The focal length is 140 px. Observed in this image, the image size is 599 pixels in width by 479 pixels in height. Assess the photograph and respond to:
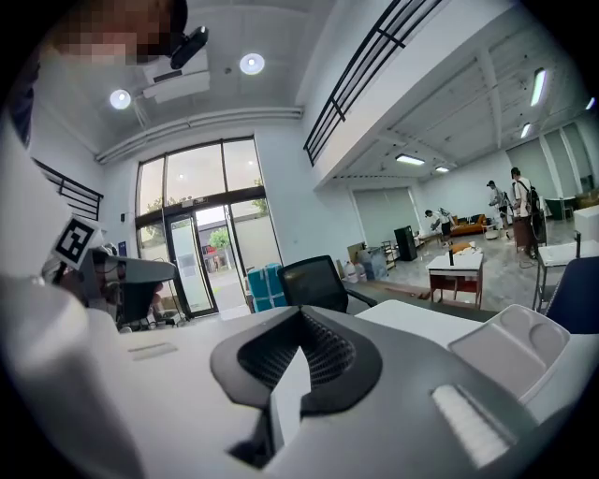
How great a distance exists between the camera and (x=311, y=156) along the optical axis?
11.024 feet

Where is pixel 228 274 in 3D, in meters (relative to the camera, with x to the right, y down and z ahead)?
(-1.691, 0.862, 2.980)

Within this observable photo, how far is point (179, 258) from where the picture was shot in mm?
2661

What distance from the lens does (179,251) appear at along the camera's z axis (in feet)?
8.794

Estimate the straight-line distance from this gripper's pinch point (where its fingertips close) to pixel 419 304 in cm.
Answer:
197.8

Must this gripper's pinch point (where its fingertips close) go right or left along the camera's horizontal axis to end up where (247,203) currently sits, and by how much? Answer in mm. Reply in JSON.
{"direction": "left", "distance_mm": 1311}

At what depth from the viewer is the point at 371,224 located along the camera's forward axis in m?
3.893

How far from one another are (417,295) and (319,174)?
9.525ft

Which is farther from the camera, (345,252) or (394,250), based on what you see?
(394,250)

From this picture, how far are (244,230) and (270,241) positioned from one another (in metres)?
0.650

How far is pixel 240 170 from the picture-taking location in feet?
10.498

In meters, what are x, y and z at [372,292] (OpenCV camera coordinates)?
(1.299, 1.012, 2.330)

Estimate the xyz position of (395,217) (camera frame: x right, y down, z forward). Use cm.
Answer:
(314.9, -66.9, 423.0)

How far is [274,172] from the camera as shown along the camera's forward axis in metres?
3.234

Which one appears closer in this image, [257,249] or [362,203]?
[257,249]

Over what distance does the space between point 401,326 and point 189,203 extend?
3999mm

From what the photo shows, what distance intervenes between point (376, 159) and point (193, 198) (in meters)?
4.406

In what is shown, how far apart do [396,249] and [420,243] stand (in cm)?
134.2

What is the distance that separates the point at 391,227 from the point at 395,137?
3.000 m

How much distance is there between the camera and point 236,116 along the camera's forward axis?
2.708 meters

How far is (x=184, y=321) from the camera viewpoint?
7.569 feet

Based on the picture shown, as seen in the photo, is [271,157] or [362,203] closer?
[271,157]

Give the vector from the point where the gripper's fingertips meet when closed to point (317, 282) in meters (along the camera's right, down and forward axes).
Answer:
(0.132, 0.308, 0.991)

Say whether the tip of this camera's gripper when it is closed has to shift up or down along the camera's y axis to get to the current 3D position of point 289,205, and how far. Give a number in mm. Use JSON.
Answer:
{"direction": "up", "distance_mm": 804}

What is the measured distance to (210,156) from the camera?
301.5cm
